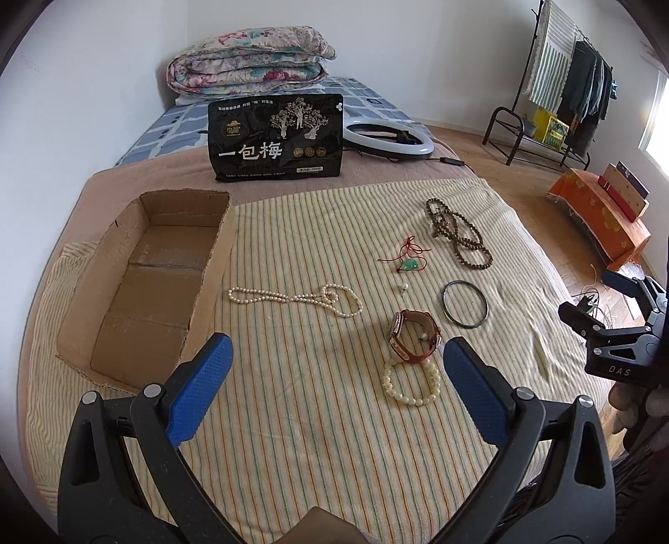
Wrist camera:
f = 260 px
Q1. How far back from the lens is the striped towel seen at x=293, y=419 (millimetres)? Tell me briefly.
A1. Looking through the camera, the striped towel seen at x=293, y=419 is about 202 mm away.

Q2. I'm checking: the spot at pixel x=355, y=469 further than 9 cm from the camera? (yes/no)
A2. yes

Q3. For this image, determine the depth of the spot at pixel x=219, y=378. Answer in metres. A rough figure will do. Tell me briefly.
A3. The camera is separated from the spot at pixel x=219, y=378 by 0.09 m.

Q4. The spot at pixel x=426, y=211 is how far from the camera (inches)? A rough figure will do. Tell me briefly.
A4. Relative to the camera, the spot at pixel x=426, y=211 sits at a depth of 16 in.

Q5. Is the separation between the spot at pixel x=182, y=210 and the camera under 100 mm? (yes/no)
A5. no

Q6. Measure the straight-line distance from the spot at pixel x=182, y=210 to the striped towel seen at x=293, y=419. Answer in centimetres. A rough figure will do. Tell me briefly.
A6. From the spot at pixel x=182, y=210 to the striped towel seen at x=293, y=419 it is 31 cm.

